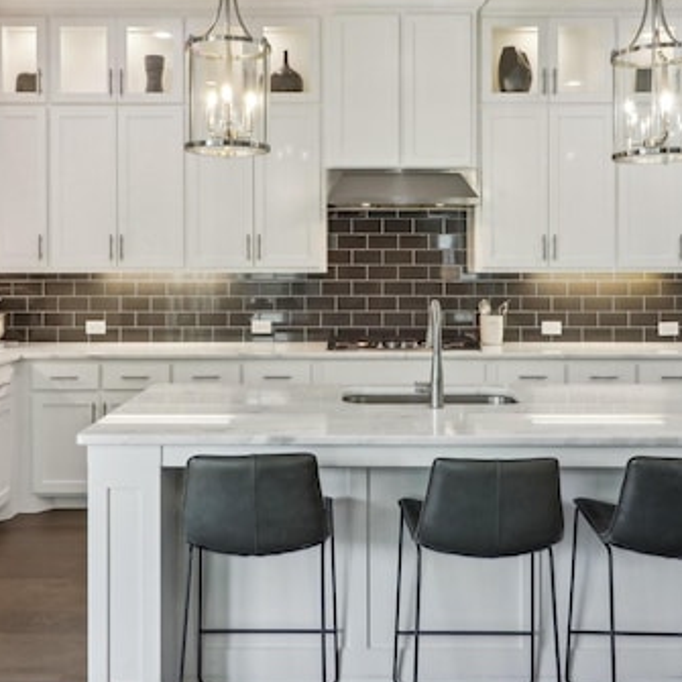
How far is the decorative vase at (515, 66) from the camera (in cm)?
497.3
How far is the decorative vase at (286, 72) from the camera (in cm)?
497.7
